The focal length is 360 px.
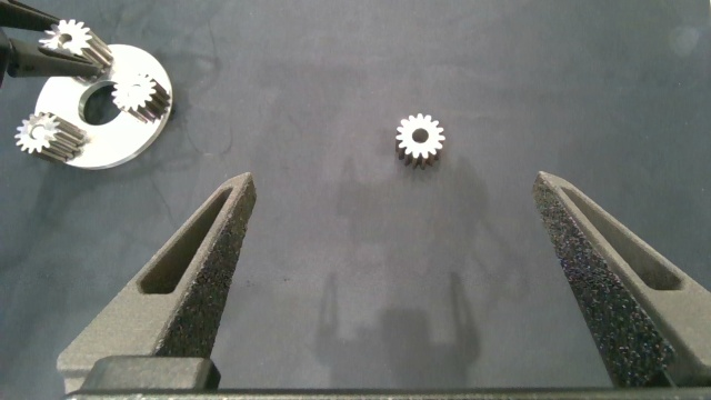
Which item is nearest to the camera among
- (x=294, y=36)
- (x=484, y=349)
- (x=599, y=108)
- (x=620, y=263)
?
(x=620, y=263)

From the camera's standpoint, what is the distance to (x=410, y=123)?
0.32 m

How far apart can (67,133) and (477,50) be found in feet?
1.31

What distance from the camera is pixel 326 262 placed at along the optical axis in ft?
1.04

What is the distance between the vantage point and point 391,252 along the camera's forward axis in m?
0.32

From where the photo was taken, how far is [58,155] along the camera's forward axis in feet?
1.09

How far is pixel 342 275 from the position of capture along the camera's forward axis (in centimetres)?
31.2

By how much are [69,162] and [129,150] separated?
57 millimetres

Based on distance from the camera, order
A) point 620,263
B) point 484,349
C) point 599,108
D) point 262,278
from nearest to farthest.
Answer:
point 620,263 < point 484,349 < point 262,278 < point 599,108

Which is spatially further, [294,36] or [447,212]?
[294,36]

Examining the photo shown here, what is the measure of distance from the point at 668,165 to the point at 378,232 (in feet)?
0.87

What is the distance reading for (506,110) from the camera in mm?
343

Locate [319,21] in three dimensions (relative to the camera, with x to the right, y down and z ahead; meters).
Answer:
(-0.044, -0.191, 0.383)

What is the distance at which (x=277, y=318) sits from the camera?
30.6 centimetres

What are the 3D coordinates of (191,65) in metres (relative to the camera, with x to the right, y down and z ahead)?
(-0.178, -0.143, 0.379)

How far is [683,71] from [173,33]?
0.52m

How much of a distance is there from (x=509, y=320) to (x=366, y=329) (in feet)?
0.39

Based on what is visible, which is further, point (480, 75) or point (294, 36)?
point (294, 36)

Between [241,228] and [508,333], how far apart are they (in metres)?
0.26

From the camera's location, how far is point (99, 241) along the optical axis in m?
0.33

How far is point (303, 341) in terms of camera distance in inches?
11.81

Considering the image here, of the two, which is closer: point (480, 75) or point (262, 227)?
point (262, 227)

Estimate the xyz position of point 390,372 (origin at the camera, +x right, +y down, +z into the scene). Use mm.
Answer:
(24, 139, 290)
